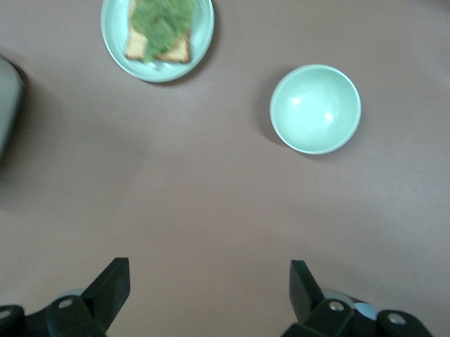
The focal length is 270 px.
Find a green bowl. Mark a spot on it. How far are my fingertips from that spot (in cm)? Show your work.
Where the fingertips would meet: pixel (210, 274), depth ≈ 16.4 cm
Green bowl: pixel (316, 102), depth ≈ 46.2 cm
Forward = object depth - fingertip depth = 46.2 - 16.4 = 29.8 cm
Right of the fingertips ≈ 16.3 cm
Down from the fingertips ≈ -18.0 cm
Total distance = sqrt(forward^2 + right^2 + down^2) = sqrt(29.8^2 + 16.3^2 + (-18.0)^2) = 38.4 cm
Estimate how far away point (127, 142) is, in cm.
51.9
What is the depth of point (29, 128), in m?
0.541
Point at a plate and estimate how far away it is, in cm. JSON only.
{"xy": [111, 20], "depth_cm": 48.2}
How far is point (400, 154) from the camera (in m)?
0.463
